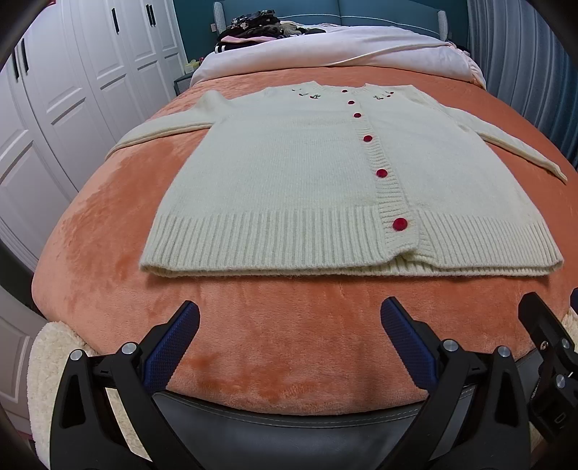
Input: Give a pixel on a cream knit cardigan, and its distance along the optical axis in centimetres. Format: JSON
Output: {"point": [289, 181], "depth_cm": 22.8}
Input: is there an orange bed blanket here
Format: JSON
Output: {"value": true}
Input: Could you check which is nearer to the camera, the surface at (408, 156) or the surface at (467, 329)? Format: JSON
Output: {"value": "surface at (467, 329)"}
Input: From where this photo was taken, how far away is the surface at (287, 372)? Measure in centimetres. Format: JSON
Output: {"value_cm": 12.7}
